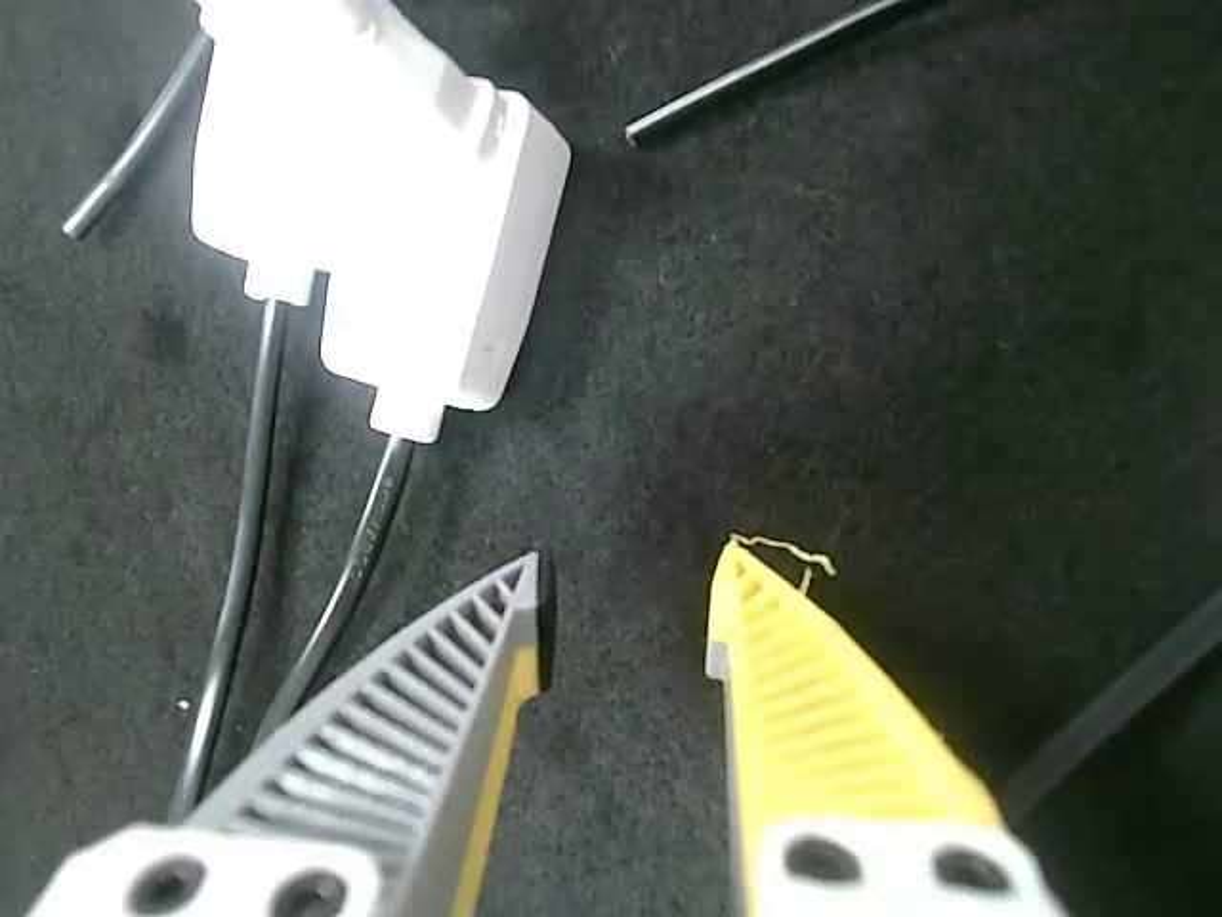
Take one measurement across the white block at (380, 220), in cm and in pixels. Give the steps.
Actual size ≈ 6.2 cm
Edge pixels: (191, 213), (553, 227)
Apparent size = √((553 - 191)² + (227 - 213)²) = 362 px
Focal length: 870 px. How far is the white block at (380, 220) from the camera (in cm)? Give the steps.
Depth = focal length × actual size / apparent size = 870 × 6.2 / 362 = 14.9 cm
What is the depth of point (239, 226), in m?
0.146
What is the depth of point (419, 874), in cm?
7.7
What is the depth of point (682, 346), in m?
0.141
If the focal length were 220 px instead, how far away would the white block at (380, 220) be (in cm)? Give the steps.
Depth = focal length × actual size / apparent size = 220 × 6.2 / 362 = 3.8 cm
